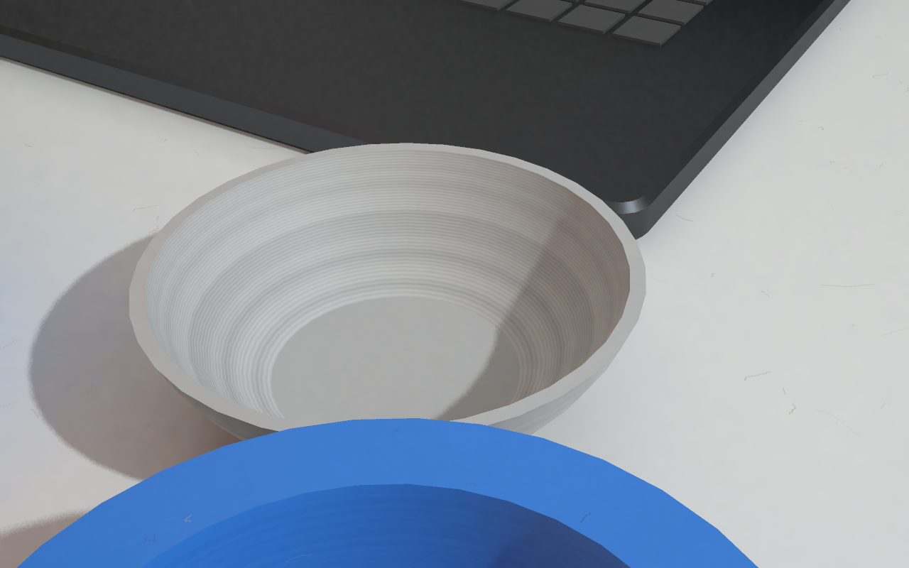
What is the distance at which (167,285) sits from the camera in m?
0.222

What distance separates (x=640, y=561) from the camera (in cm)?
13.4

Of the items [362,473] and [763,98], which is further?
[763,98]

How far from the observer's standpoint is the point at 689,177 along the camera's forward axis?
0.294 m

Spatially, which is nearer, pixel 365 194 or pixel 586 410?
pixel 586 410

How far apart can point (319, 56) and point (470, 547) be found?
22.1 centimetres

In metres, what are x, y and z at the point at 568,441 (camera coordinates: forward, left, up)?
(0.221, -0.022, -0.031)

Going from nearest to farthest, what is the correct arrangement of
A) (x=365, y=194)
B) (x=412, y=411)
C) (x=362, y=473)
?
(x=362, y=473) < (x=412, y=411) < (x=365, y=194)

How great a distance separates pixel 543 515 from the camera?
14.1 centimetres

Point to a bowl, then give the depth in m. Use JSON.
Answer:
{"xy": [388, 291], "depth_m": 0.254}

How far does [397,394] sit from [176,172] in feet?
0.384

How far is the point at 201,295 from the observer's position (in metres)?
0.231

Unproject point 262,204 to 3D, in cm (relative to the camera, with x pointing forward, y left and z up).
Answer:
(24.7, 4.2, 1.7)

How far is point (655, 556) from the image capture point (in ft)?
0.443

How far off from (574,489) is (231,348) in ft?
0.348

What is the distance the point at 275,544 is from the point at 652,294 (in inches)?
5.33

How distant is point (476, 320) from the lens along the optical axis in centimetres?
24.6

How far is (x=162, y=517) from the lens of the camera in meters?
0.141
